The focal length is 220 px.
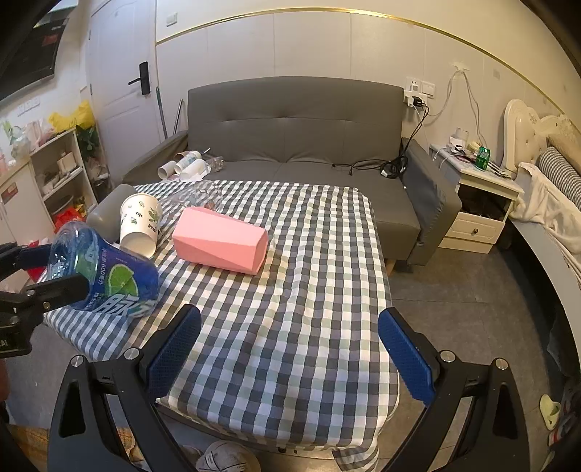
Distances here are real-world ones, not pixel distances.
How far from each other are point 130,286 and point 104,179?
2.191 meters

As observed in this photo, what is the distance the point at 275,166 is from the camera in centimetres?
100.9

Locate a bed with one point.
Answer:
(552, 203)

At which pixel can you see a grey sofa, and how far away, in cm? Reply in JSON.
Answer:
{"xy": [298, 127], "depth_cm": 98.6}

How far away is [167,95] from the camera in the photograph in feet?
3.452

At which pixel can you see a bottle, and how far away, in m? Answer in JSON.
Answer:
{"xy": [215, 163], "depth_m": 0.972}

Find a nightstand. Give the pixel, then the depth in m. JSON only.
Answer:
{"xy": [479, 196], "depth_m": 0.862}

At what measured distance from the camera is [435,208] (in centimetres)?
61.0

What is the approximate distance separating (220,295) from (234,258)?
4.4 cm

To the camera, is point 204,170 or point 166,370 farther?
point 204,170

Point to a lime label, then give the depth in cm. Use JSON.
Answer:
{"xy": [105, 276], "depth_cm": 13.2}

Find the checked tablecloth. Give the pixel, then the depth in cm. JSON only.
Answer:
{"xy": [291, 254], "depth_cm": 27.3}

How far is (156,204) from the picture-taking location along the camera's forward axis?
0.293 meters

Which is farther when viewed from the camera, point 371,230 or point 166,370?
point 371,230

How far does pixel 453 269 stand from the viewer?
35.53 inches

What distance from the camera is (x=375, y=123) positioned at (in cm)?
90.3

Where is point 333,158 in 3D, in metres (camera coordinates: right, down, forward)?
(0.208, -0.419, 1.028)

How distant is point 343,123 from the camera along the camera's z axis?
934 millimetres

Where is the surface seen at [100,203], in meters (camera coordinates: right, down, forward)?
(-0.321, -0.068, 0.272)

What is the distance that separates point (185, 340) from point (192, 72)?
4.832ft

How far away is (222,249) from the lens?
0.728 ft

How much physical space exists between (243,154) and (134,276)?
106.5 cm

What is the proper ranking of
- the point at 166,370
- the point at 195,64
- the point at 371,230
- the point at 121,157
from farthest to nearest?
the point at 121,157 > the point at 195,64 > the point at 371,230 > the point at 166,370
